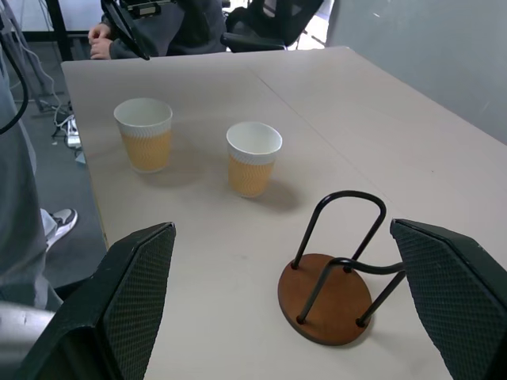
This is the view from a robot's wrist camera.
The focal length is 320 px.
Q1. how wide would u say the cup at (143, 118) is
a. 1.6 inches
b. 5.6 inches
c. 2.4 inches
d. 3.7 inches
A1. c

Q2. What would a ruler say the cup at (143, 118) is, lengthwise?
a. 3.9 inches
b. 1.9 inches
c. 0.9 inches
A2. a

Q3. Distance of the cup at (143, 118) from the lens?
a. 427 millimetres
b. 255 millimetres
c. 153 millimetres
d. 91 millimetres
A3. a

